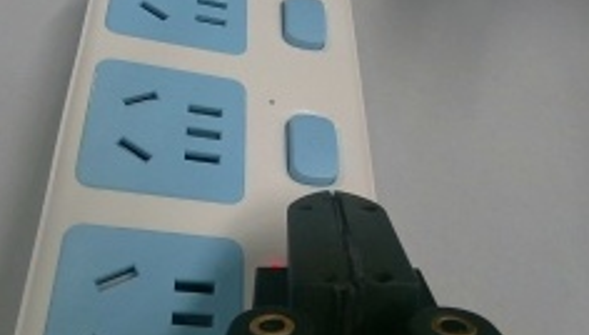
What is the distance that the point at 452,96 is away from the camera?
7.74 inches

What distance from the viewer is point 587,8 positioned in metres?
0.255

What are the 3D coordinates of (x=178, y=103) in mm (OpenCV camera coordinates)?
(-26, -14, 123)

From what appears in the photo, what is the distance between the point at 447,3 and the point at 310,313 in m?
0.184

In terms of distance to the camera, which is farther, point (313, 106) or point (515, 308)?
point (515, 308)

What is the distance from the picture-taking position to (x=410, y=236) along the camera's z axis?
6.24 inches

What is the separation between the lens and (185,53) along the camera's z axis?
0.131 metres

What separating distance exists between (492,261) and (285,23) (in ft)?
0.301

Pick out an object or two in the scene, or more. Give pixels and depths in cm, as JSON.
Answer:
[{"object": "power strip", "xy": [178, 143], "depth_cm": 11.7}]

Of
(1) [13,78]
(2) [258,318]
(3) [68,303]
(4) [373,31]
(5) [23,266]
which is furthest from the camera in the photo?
(4) [373,31]

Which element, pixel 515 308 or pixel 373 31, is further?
pixel 373 31

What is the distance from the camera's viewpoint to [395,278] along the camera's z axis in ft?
0.248

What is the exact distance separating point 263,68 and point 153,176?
0.042 metres

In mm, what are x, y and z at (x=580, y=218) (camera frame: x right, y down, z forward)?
(95, 17, 182)

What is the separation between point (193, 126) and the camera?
12.1cm

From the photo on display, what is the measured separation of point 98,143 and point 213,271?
3.6 cm

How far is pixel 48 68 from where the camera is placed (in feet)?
0.506

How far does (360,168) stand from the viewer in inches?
5.07
